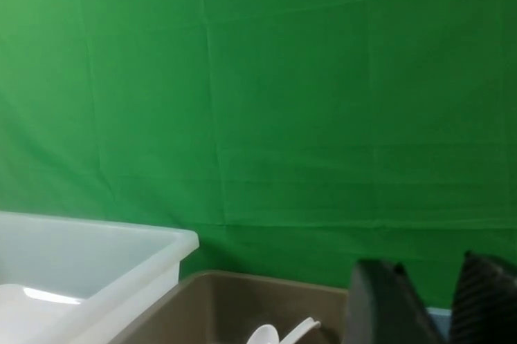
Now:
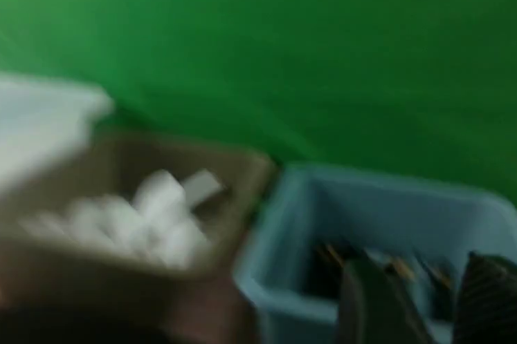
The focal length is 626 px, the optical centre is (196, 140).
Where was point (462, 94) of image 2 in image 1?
out of view
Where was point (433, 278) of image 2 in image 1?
out of view
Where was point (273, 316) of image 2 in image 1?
out of view
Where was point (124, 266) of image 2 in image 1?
out of view
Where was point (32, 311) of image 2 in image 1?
out of view
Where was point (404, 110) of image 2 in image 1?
[488, 243]
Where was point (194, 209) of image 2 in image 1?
out of view
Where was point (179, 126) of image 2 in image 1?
[264, 265]
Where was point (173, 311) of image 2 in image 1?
out of view
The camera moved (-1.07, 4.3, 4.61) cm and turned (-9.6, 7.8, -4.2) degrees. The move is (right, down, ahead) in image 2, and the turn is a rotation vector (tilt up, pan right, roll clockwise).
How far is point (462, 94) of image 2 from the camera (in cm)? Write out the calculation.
In image 1: out of view, so can't triangulate
Depth by eye: about 62.4 cm
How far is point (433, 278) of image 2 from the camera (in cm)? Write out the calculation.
In image 1: out of view, so can't triangulate
Depth by eye: about 65.5 cm
